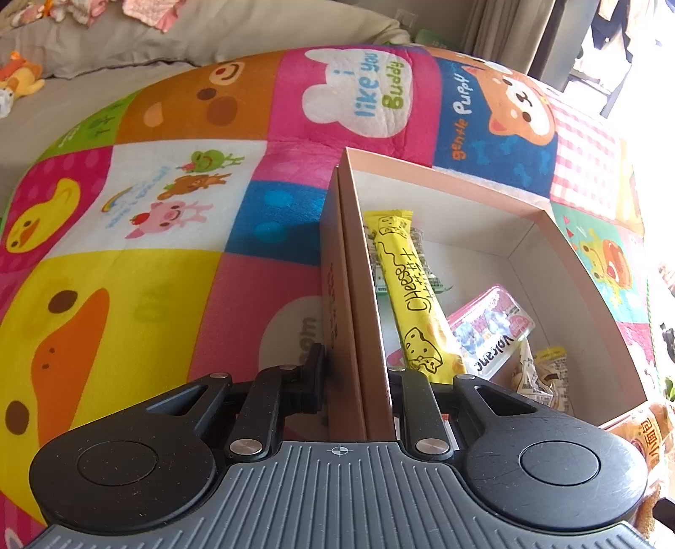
What depth does the camera see the small yellow-topped sachet at (x=544, y=372) at, in cm? Reply in plain English.
Answer: I'd say 17.6cm.
Which of the yellow cheese stick at (x=411, y=296) or the spot at (x=200, y=129) is the shorter distance from the camera? Reply in plain English.
Answer: The nearer one is the yellow cheese stick at (x=411, y=296).
Is it the case that the spot at (x=93, y=350) is closer to the camera than the pink packet at (x=490, y=334)? (yes/no)
Answer: yes
Quick one: depth of the spot at (x=352, y=391), in cm? Reply in plain English.
Answer: I'd say 9.8cm.
Can you tell me whether the spot at (x=134, y=104) or the spot at (x=87, y=269) is closer to the camera? Reply in plain English.
Answer: The spot at (x=87, y=269) is nearer.
From this vantage point, how far off is the spot at (x=266, y=287), in cm? Reply in plain English.
Answer: The depth is 18.8cm.
